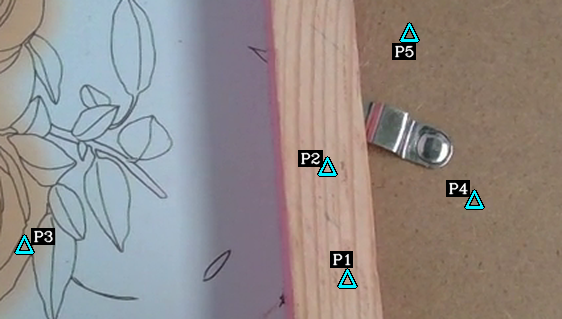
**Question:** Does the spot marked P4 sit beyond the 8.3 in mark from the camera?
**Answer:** No.

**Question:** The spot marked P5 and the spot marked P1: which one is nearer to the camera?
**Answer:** The spot marked P1.

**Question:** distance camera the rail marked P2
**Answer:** 3.7 in.

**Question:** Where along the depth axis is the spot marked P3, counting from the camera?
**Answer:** 4.2 in.

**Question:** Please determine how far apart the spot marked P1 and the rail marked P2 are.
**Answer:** 0.7 in.

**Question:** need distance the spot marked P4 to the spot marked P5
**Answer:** 1.4 in.

